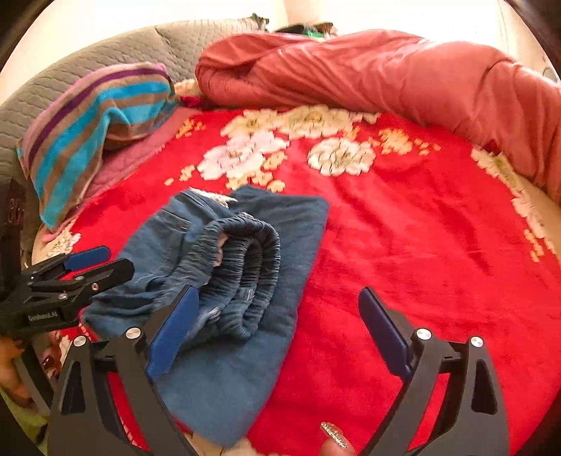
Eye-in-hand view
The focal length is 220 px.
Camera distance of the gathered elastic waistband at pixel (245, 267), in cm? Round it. 15
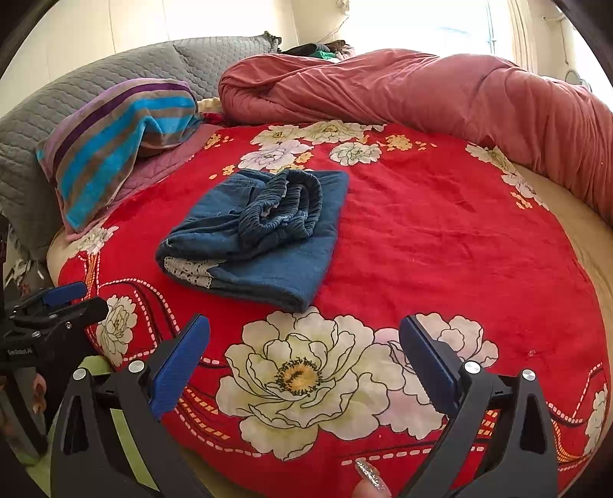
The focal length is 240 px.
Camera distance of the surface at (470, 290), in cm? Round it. 18
